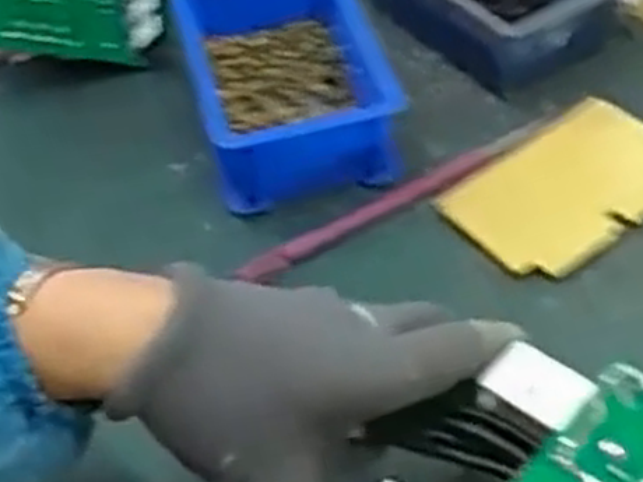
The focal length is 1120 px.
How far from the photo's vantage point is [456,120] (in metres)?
0.629

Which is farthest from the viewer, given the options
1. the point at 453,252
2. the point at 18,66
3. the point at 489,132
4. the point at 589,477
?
the point at 18,66

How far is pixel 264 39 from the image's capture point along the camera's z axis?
66.6 cm

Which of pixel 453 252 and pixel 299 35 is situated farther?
pixel 299 35

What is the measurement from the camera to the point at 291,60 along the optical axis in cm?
66.1

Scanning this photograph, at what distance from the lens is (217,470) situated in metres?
0.381

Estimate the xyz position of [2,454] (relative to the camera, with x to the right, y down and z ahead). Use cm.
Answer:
(-10.7, 7.2, 37.8)

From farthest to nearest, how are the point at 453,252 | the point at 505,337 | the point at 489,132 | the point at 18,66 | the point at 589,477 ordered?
the point at 18,66 > the point at 489,132 > the point at 453,252 > the point at 505,337 > the point at 589,477

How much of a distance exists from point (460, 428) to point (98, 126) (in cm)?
36.3

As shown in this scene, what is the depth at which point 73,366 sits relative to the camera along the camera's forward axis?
37.1cm

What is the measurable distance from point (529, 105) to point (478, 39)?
48 millimetres

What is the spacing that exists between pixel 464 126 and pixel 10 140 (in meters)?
0.280

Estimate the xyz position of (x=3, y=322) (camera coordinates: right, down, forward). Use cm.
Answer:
(-10.6, 2.7, 37.4)

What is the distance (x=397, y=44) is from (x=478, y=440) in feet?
1.085

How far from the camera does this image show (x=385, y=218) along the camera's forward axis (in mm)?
577

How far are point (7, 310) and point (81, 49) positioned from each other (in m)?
0.343

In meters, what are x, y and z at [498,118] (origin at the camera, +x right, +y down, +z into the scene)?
(0.100, -0.069, 0.626)

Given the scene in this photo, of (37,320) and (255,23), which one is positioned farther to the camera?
(255,23)

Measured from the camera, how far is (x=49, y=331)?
1.225 ft

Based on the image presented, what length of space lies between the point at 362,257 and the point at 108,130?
21.6 centimetres

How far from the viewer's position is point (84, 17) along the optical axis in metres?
0.696

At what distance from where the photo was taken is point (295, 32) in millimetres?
671

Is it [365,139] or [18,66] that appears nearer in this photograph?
[365,139]
